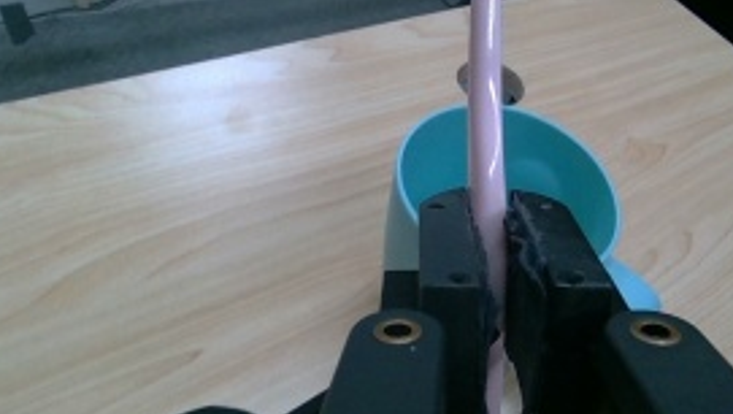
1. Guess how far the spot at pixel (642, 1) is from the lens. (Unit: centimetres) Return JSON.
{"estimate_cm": 53.1}
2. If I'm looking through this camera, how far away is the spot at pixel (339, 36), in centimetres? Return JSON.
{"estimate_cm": 43.3}
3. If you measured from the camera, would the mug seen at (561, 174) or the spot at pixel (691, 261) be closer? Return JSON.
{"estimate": "mug seen at (561, 174)"}
